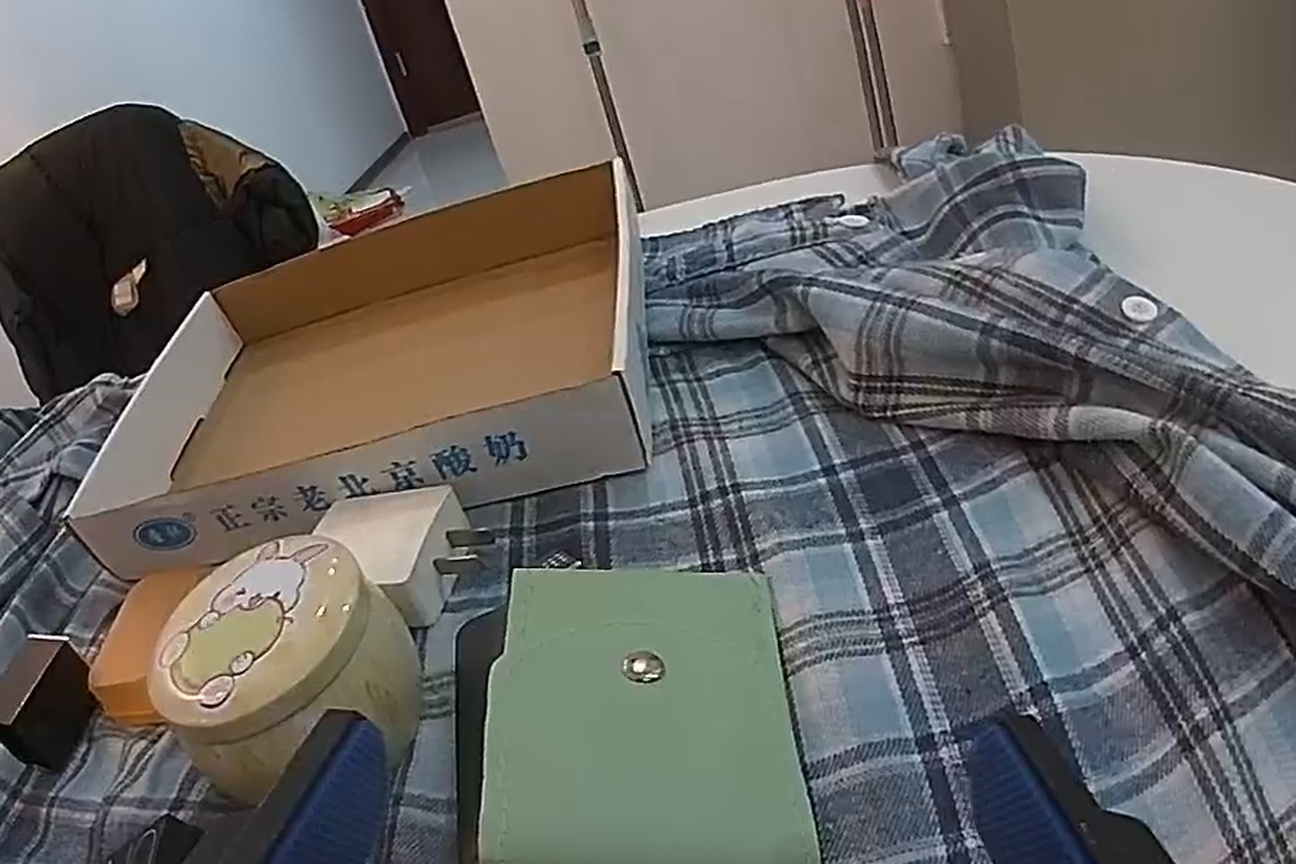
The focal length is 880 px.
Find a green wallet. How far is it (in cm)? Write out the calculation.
Location: (640, 735)
Endpoints: (485, 730), (792, 730)
Size in pixels = 792 - 485 = 307 px
Physical size ≈ 6.9 cm
Distance from the camera = focal length * physical size / size in pixels = 880 * 6.9 / 307 = 19.8 cm
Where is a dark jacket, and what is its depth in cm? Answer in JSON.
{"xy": [98, 237], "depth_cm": 128.2}
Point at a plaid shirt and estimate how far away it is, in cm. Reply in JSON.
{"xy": [999, 482], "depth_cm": 24.7}
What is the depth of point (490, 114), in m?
1.659
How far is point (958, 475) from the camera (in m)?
0.255
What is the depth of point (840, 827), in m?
0.179
